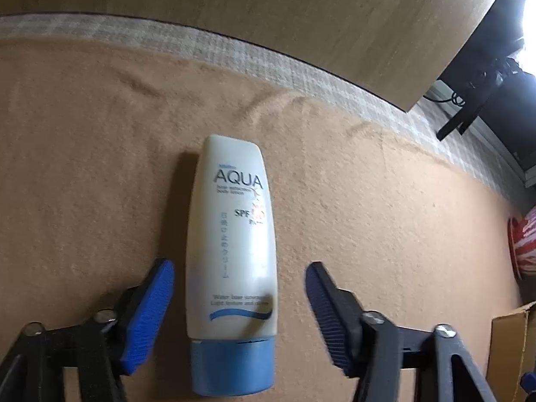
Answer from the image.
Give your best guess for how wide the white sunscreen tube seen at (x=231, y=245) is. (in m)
Roughly 0.046 meters
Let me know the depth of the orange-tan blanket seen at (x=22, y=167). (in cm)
Roughly 12.7 centimeters
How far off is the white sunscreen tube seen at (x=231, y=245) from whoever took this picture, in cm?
Roughly 12.6 centimeters
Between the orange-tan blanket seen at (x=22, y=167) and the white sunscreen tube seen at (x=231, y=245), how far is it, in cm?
Roughly 14.0 centimeters
